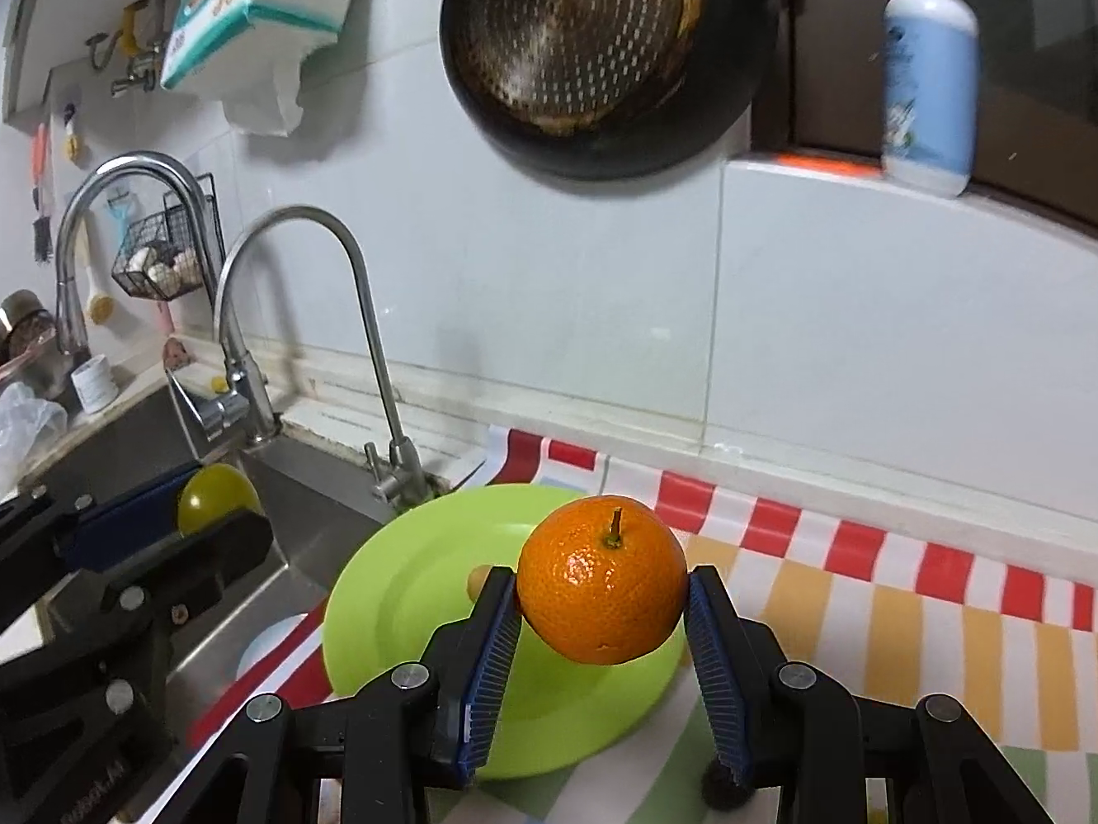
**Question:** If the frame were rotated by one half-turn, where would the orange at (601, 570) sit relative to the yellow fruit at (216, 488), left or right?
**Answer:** left

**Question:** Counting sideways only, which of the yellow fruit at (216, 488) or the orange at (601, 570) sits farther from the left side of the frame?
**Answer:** the orange

